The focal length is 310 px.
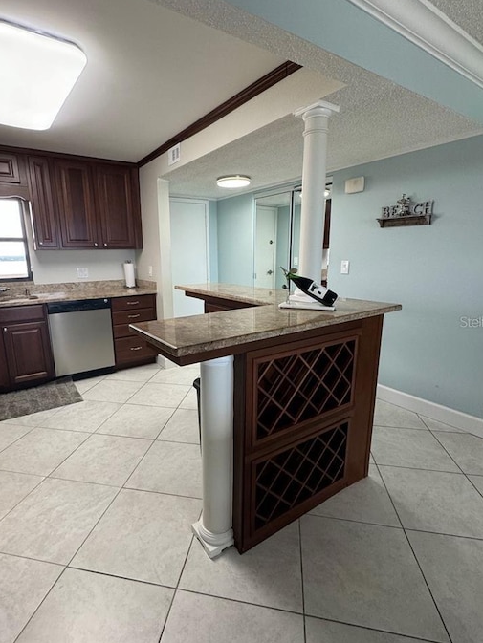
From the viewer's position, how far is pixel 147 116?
2.41 meters

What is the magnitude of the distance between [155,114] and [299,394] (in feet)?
7.68

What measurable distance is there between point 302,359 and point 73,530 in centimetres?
145

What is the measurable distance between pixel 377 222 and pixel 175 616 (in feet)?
9.66

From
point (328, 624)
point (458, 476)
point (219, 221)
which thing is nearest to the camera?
point (328, 624)

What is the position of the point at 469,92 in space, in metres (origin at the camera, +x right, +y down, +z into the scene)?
(1.31, -1.33, 1.92)

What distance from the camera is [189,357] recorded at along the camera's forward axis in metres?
1.06

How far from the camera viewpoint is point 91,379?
3.43m

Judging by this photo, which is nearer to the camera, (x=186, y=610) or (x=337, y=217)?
(x=186, y=610)

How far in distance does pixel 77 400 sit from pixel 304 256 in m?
2.48

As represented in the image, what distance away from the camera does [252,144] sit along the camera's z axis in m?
2.32

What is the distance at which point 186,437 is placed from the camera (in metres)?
2.36

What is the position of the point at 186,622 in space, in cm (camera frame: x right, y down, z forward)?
(-21, 115, 118)

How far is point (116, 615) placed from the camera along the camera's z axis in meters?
1.19

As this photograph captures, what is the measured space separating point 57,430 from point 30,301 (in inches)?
54.7

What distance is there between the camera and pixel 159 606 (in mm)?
1227

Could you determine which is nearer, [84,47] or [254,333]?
[254,333]

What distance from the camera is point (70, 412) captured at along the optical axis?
2.69 m

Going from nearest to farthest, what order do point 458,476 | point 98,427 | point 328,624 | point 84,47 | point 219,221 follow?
1. point 328,624
2. point 84,47
3. point 458,476
4. point 98,427
5. point 219,221

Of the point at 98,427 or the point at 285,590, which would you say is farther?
the point at 98,427

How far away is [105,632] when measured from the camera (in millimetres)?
1127

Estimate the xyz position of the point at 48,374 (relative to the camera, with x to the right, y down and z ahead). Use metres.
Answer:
(-2.07, 0.56, 3.17)

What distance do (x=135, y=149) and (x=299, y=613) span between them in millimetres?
3785
